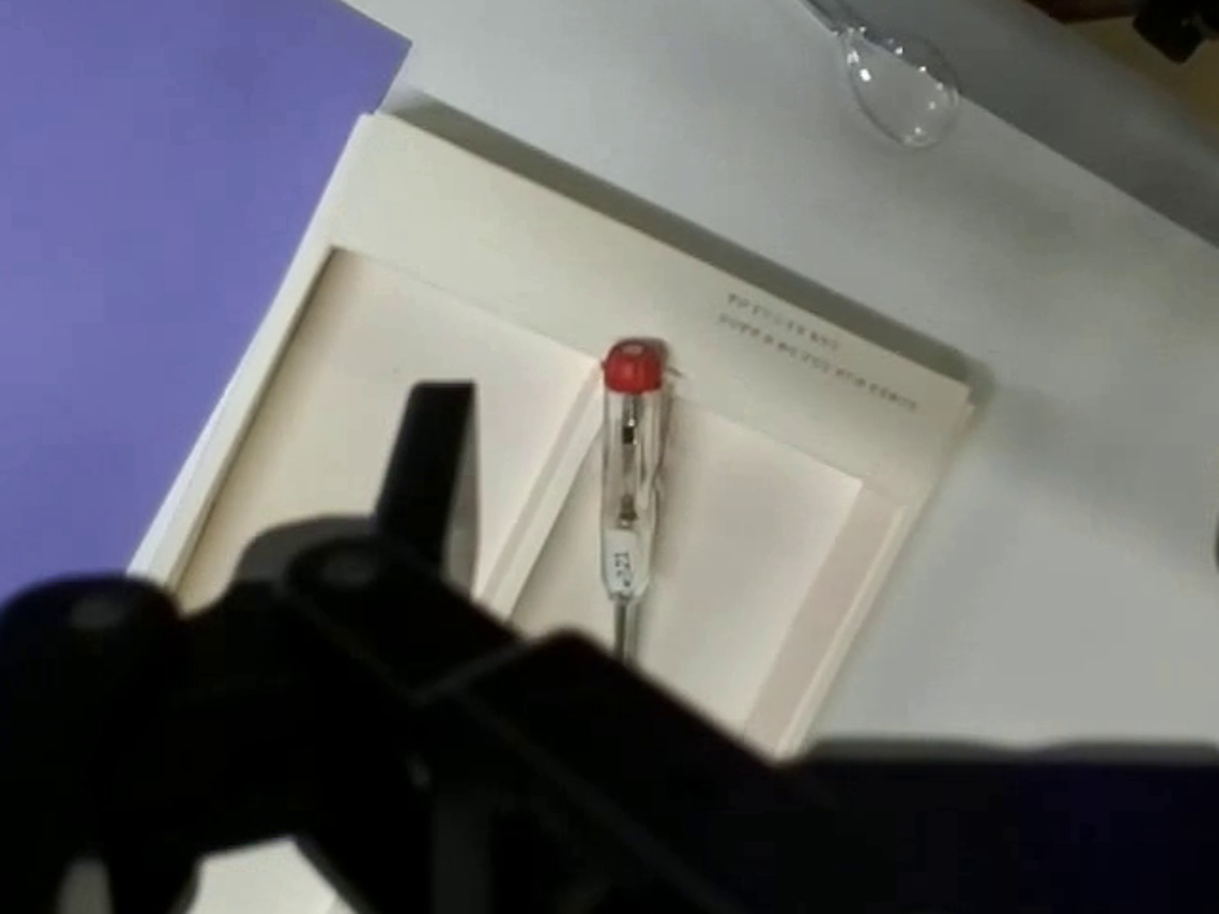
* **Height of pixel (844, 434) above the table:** 2.4 cm
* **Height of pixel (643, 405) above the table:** 3.7 cm
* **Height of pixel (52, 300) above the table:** 0.0 cm
